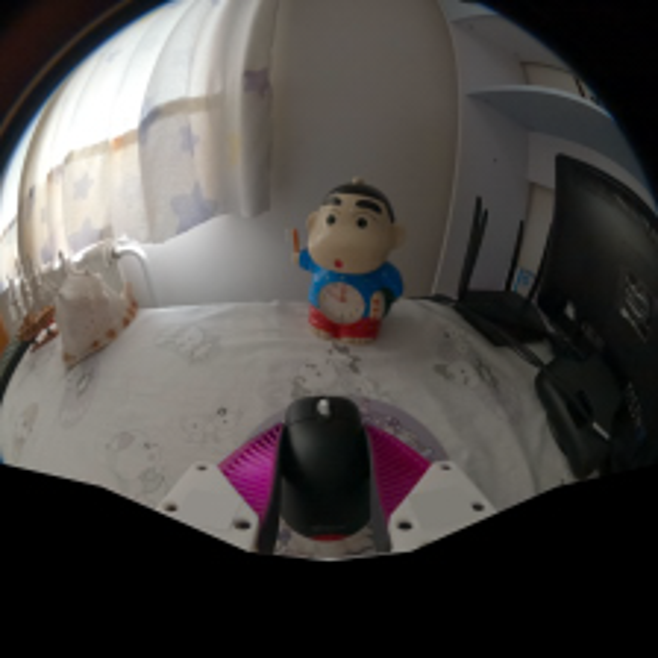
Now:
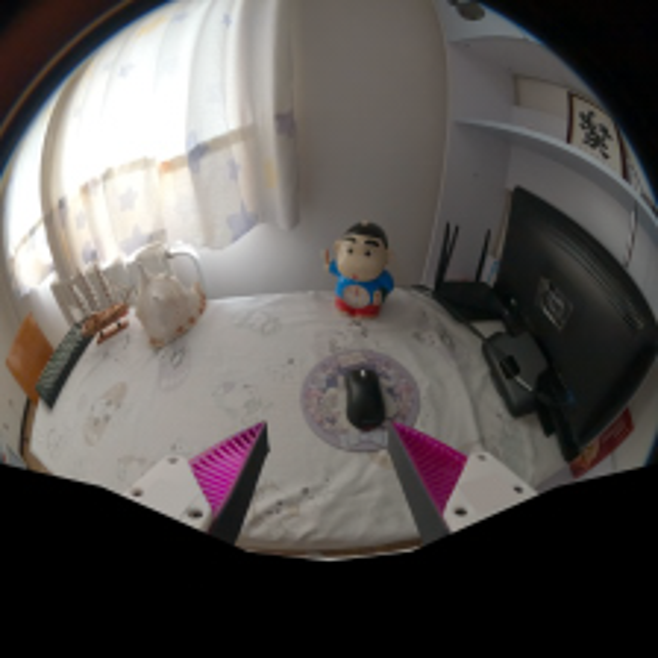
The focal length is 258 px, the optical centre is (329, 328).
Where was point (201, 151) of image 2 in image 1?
[151, 117]
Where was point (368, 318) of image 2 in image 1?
[361, 342]
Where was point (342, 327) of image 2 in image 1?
[316, 356]
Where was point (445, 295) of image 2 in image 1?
[473, 306]
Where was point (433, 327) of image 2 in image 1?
[463, 355]
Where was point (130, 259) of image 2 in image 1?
[77, 258]
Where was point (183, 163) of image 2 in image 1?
[134, 137]
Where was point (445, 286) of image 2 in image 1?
[470, 295]
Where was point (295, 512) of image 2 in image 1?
out of view
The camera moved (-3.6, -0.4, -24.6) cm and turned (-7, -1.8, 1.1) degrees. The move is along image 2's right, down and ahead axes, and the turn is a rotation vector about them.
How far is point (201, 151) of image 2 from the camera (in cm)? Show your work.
Match in image 1: (151, 117)
Lens distortion: too large to triangulate
Estimated depth ≈ 47.6 cm
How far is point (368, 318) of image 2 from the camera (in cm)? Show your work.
Match in image 1: (361, 342)
Lens distortion: small
Corrected for the turn = (361, 342) rotated by (7, 1.8, -1.1) degrees = (369, 310)
Shift in y = 310 − 318 = -8 px, too small to triangulate
Estimated depth ≈ 62.7 cm
